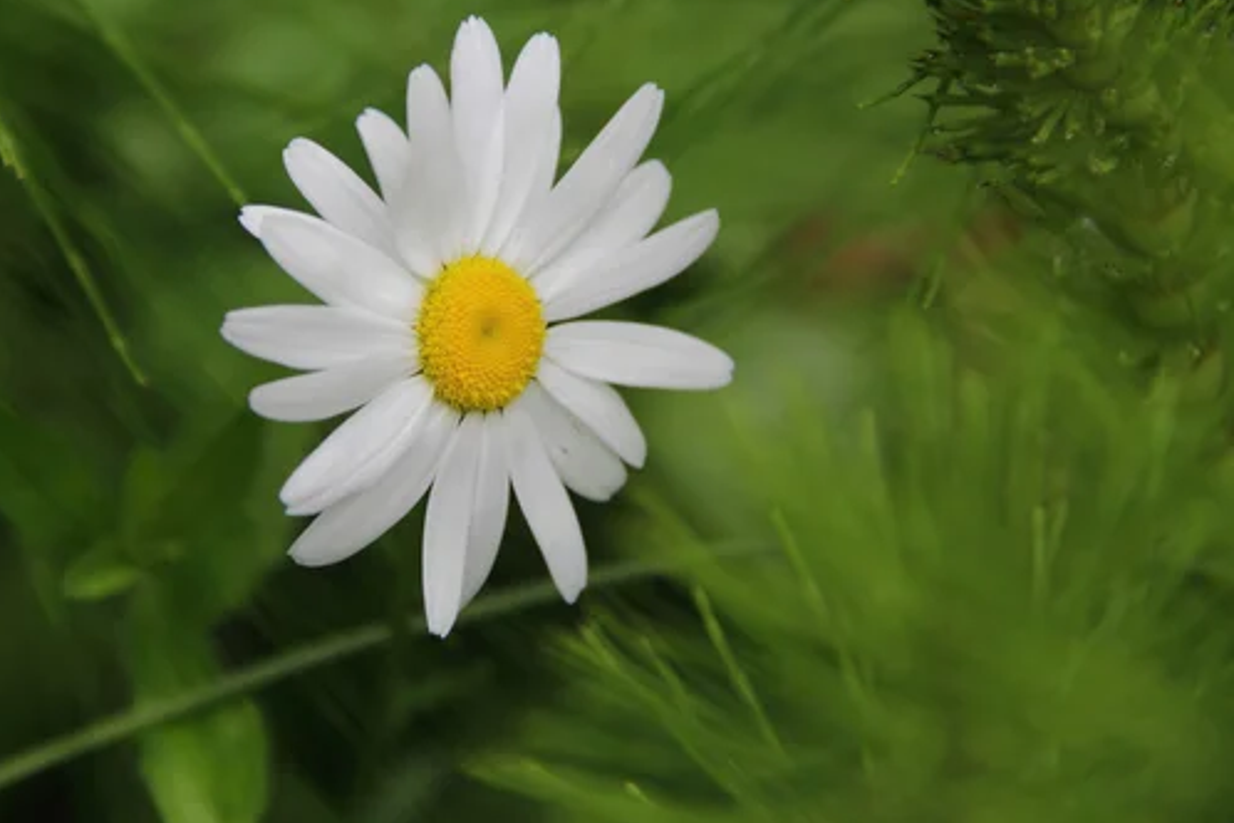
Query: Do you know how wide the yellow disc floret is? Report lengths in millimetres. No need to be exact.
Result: 14 millimetres
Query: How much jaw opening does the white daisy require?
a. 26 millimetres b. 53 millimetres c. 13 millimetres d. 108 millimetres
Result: b. 53 millimetres
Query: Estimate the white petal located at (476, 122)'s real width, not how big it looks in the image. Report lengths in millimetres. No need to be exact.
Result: 4 millimetres
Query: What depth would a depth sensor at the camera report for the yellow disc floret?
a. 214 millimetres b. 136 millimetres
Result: a. 214 millimetres
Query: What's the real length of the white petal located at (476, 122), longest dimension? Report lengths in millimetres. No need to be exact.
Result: 20 millimetres
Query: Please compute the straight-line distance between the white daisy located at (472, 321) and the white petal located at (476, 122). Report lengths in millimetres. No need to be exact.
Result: 17 millimetres
